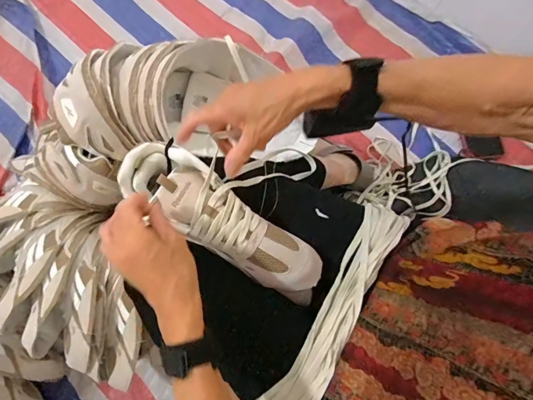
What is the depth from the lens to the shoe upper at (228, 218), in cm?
41.8
